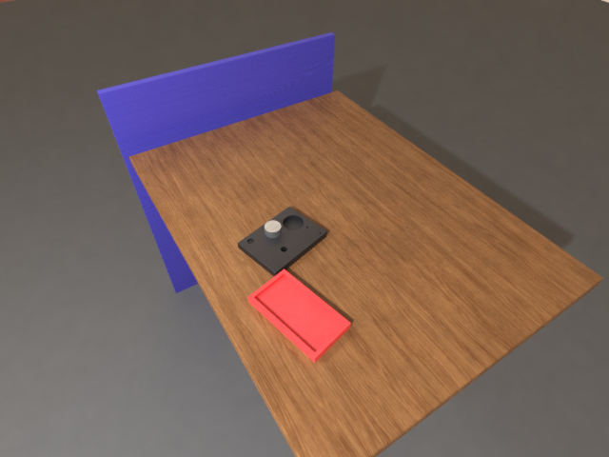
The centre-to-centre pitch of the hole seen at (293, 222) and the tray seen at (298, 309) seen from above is 8.4 inches.
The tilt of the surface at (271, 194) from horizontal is 0 deg.
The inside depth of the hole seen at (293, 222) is 0.5 inches.
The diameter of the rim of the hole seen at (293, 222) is 1.7 inches.
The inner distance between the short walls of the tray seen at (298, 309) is 5.9 inches.
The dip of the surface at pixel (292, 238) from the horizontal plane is 0 deg.
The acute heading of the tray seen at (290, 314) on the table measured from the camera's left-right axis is 44 deg.
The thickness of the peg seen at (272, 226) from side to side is 1.3 inches.
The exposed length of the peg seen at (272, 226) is 0.7 inches.
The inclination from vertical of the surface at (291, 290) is 89 deg.
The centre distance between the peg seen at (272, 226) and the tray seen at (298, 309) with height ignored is 7.6 inches.
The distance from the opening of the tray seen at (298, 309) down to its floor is 0.3 inches.
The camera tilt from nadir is 44 deg.
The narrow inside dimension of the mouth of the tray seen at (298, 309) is 2.9 inches.
